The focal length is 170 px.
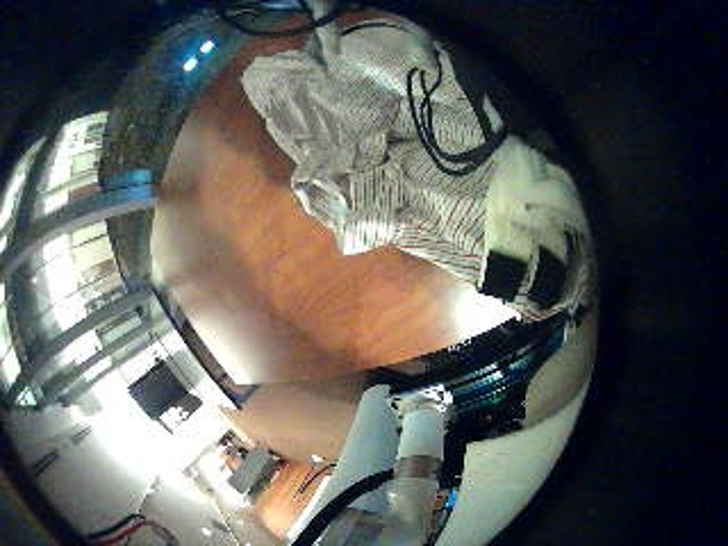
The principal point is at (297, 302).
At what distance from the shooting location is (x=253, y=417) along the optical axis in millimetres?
3258

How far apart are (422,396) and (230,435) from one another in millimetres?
8615

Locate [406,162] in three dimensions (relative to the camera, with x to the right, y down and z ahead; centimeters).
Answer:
(9.5, -12.1, 10.2)

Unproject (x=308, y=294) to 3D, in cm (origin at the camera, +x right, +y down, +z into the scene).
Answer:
(1.7, -1.2, 24.6)

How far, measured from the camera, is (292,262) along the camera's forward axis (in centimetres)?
23.6

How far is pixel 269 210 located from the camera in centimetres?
21.7

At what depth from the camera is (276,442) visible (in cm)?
355.3

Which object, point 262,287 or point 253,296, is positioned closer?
point 262,287

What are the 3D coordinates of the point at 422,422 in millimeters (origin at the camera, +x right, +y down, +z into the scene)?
(245, 234, 238)

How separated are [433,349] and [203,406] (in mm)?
7293

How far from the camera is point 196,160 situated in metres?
0.232

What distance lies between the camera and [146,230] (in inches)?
41.01

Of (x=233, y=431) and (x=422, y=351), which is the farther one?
(x=233, y=431)

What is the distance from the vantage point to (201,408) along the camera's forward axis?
512.5 centimetres

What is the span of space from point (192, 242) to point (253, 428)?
505.0 centimetres

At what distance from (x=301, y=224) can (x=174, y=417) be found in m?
6.880

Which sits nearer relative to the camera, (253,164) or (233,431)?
(253,164)

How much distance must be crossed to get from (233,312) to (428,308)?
356mm

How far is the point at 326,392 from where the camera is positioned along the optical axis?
155.7 centimetres

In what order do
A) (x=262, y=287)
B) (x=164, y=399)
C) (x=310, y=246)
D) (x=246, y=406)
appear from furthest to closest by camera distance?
(x=164, y=399)
(x=246, y=406)
(x=262, y=287)
(x=310, y=246)

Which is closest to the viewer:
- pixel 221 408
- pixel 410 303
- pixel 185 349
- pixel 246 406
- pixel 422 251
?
pixel 422 251

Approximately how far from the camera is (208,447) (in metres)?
4.989

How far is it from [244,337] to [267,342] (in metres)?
0.072
